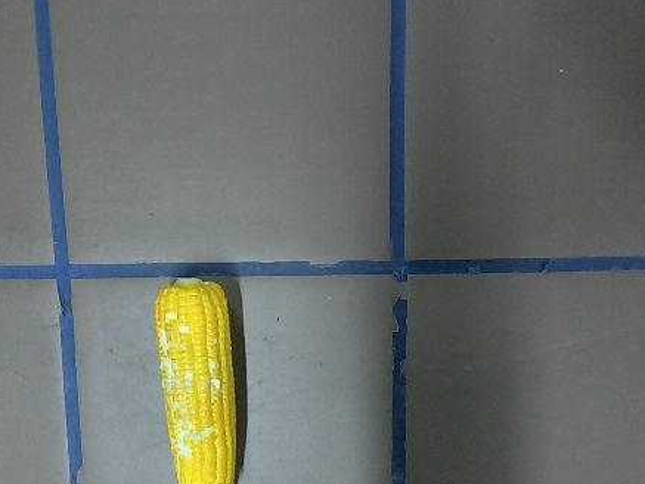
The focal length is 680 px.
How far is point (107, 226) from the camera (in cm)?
47.9
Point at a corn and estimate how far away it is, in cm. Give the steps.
Pixel: (194, 331)
Opposite edges: (165, 409), (233, 404)
Size in pixels = √((233 − 165)² + (409 − 404)²) = 68 px
Actual size ≈ 4.5 cm
Distance from the camera = focal length × actual size / size in pixels = 680 × 4.5 / 68 = 45.0 cm
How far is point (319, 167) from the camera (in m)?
0.471
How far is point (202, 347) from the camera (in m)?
0.442
